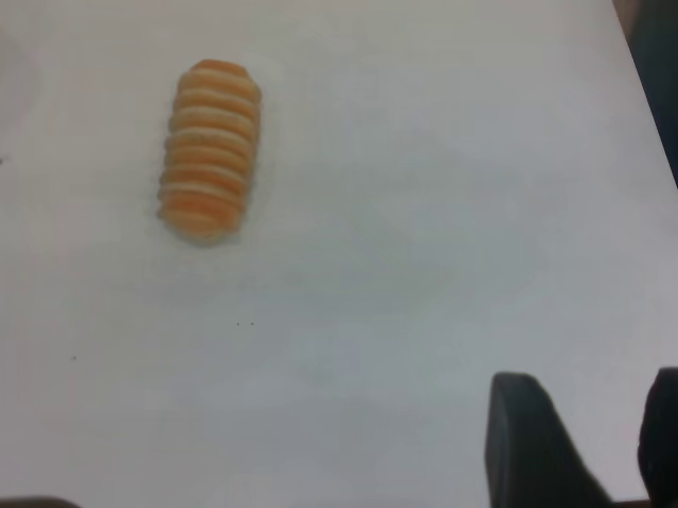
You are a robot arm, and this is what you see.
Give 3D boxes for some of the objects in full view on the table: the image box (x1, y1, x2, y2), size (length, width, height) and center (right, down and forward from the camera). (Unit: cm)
orange striped bread roll: [159, 60, 261, 241], [14.0, 6.0, 4.2], [-9.1, -7.3, 47.2] cm

